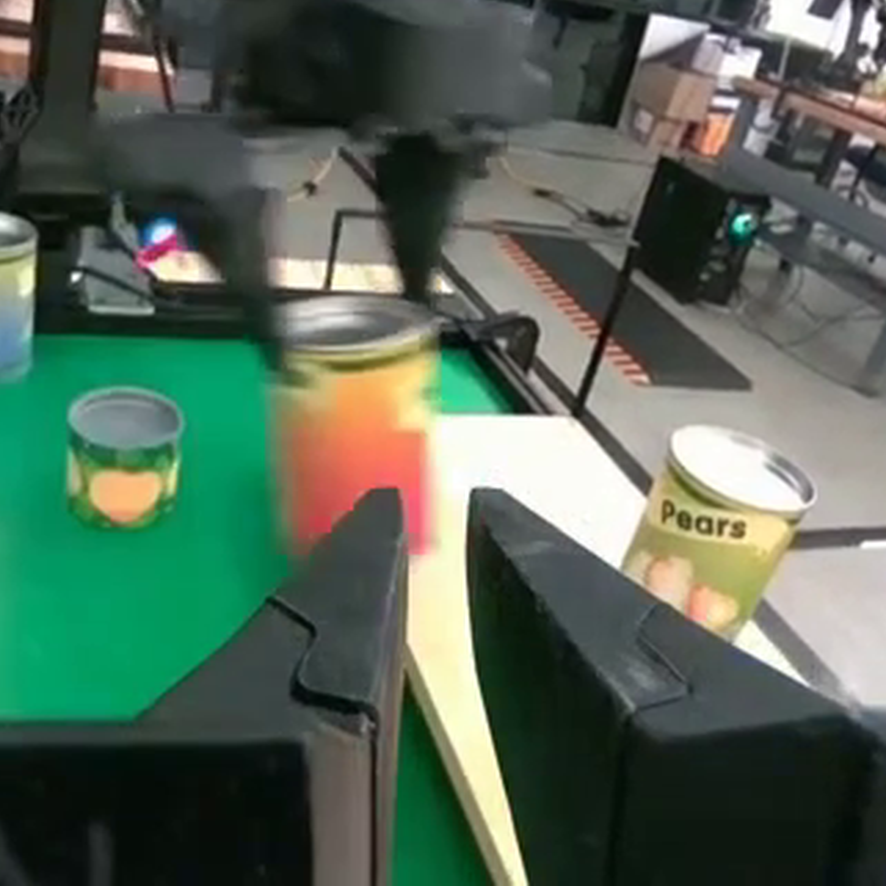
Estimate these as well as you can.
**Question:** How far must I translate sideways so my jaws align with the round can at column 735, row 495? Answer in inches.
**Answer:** Right by 5.8 inches.

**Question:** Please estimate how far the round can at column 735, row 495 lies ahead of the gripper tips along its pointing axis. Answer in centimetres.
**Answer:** 25.5 centimetres.

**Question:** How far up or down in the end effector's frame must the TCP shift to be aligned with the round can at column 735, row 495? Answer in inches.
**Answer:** Down by 5.0 inches.

